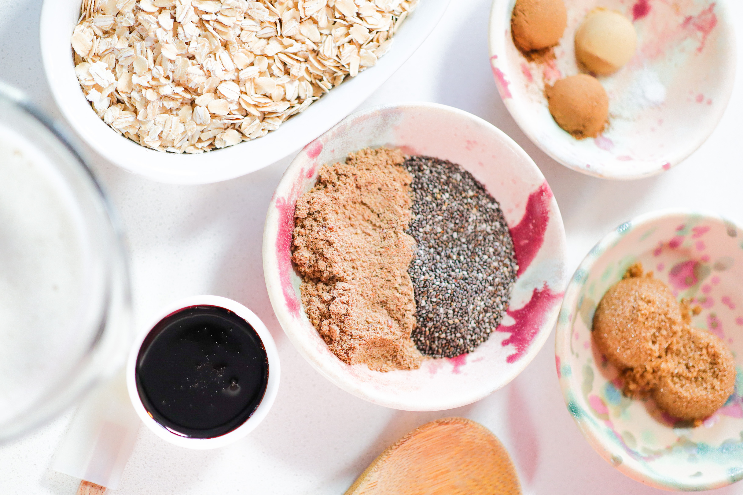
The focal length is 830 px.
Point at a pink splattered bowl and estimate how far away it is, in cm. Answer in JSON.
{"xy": [518, 214], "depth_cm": 35.2}
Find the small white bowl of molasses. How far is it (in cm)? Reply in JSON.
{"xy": [204, 373], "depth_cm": 33.3}
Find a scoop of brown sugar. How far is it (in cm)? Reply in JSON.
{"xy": [662, 347], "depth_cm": 35.0}
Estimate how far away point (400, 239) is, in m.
0.334
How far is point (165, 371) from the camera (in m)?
0.331
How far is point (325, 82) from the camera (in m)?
0.334
